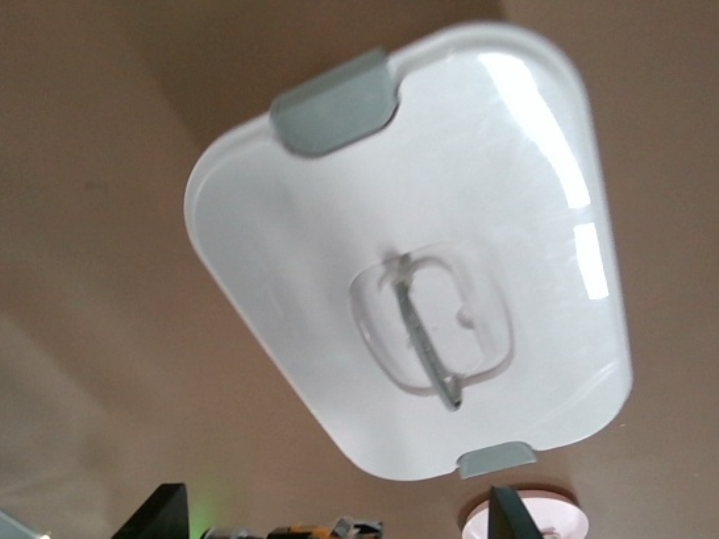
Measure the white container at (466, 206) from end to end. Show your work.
Physical size ≈ 23.7 cm
Opposite edges: (266, 350), (603, 191)
Apparent size = √((603 - 266)² + (350 - 191)²) = 373 px
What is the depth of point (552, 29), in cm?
37.0
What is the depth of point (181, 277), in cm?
50.7
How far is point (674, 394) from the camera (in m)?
0.597
